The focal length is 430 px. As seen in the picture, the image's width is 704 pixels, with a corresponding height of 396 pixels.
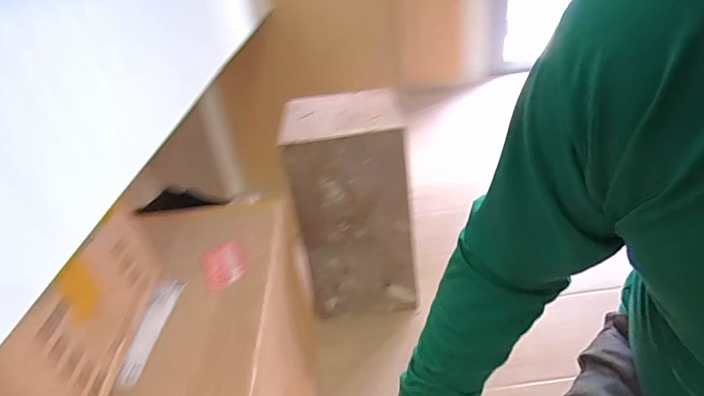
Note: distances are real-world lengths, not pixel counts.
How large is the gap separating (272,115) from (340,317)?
663mm

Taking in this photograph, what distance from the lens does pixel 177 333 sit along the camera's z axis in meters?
0.493

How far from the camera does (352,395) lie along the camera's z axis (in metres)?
0.782

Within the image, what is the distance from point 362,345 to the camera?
3.046 ft

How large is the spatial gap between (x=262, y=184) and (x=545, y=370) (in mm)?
991

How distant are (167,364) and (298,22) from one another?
811 millimetres

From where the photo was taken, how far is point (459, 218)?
123.6 cm

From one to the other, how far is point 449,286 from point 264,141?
103.9cm

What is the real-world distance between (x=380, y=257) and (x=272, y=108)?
62.7cm

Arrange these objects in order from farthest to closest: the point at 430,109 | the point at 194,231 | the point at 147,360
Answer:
1. the point at 430,109
2. the point at 194,231
3. the point at 147,360

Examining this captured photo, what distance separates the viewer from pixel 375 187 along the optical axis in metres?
0.839

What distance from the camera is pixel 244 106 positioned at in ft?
4.017

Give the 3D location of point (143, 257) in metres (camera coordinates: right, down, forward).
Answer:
(-0.253, 0.073, 0.519)

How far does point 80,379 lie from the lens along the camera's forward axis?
0.372 m

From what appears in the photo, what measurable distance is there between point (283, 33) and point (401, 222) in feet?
1.781

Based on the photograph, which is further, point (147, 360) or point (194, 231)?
point (194, 231)

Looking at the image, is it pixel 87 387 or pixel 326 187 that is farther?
pixel 326 187

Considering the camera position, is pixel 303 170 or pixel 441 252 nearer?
pixel 303 170

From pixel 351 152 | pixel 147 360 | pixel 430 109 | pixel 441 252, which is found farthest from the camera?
pixel 430 109

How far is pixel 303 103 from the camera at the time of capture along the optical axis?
3.103 ft

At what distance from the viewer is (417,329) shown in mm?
943

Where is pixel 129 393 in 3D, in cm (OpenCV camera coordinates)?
(-22.3, 19.6, 42.9)

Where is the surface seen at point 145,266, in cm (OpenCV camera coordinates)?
(-24.9, 8.2, 51.5)
